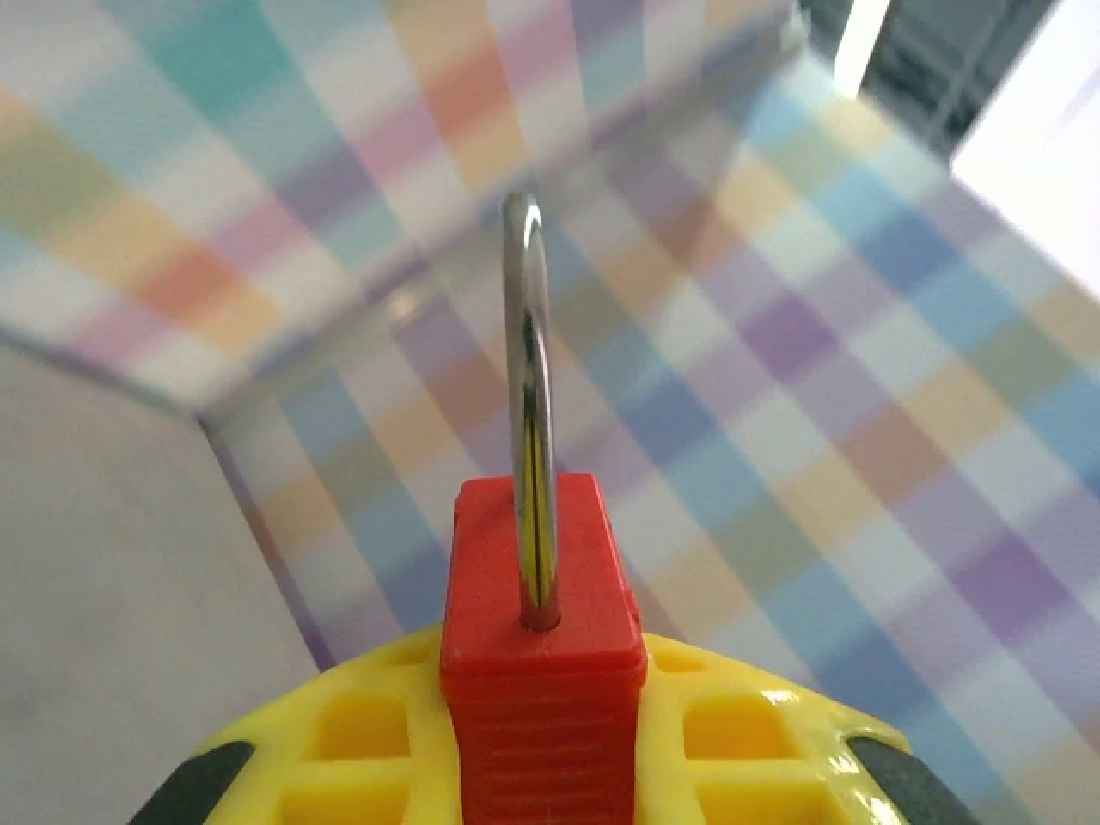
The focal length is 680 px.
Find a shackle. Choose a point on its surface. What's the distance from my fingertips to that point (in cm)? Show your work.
Where the fingertips would meet: pixel (545, 670), depth ≈ 9.3 cm
Shackle: pixel (526, 397), depth ≈ 6.0 cm
Forward = object depth - fingertip depth = 6.0 - 9.3 = -3.3 cm
Right of the fingertips ≈ -0.2 cm
Down from the fingertips ≈ -3.7 cm
Straight-line distance = sqrt(forward^2 + right^2 + down^2) = sqrt((-3.3)^2 + (-0.2)^2 + (-3.7)^2) = 5.0 cm
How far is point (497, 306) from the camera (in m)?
0.881
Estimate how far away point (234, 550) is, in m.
0.706
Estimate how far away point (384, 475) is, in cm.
84.4
